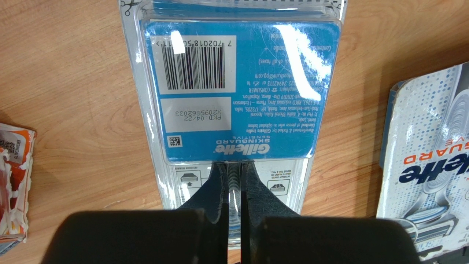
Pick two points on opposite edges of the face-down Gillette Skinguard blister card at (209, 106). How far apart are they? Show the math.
True size: about 9.3 cm
Endpoints: (141, 106), (325, 106)
Size in the image = 325 - 141 = 184 px
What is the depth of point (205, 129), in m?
0.12
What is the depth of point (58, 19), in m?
0.10
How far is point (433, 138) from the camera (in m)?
0.14
